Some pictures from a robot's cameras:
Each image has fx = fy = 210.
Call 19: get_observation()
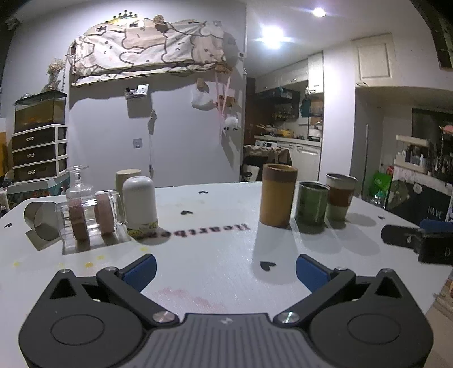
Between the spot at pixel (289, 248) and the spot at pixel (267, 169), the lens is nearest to the spot at pixel (289, 248).
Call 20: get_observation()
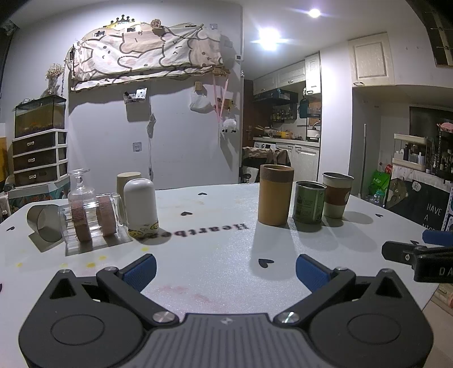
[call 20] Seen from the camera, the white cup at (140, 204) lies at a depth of 363 mm.
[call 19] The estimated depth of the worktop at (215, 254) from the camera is 324 mm.
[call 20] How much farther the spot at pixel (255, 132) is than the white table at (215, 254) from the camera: 3161 mm.
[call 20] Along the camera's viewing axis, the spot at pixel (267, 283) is 262 mm out.
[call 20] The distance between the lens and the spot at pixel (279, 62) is 2236 mm.
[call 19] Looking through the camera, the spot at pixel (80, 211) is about 301 mm away.
